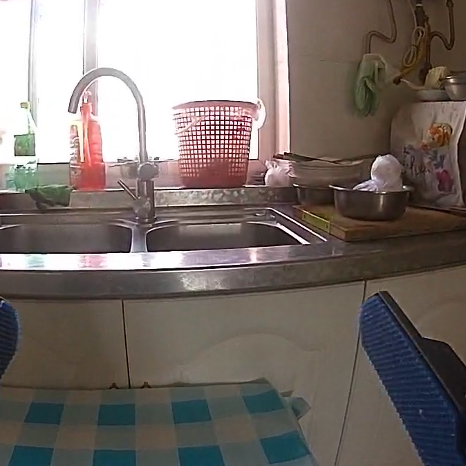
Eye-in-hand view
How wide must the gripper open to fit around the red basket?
Something like 18.6 cm.
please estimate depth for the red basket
It's 107.4 cm away.
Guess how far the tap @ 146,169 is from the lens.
98.9 cm, roughly.
